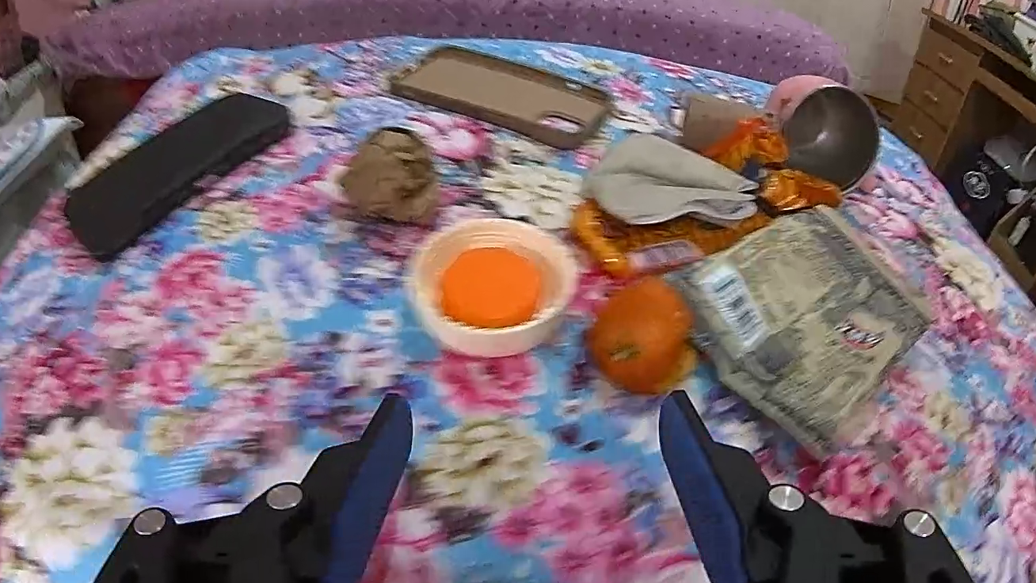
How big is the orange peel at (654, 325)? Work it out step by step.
True span ≈ 3.7 cm
Endpoints: (607, 380), (681, 296)
Apparent span = √((681 - 607)² + (380 - 296)²) = 112 px
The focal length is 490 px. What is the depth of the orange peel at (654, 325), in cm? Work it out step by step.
Distance from the camera = focal length × true span / apparent span = 490 × 3.7 / 112 = 16.2 cm
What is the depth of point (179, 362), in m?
0.146
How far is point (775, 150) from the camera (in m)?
0.234
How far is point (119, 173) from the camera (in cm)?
20.2
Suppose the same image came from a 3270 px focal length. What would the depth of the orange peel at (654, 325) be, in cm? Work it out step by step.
Distance from the camera = focal length × true span / apparent span = 3270 × 3.7 / 112 = 108.0 cm
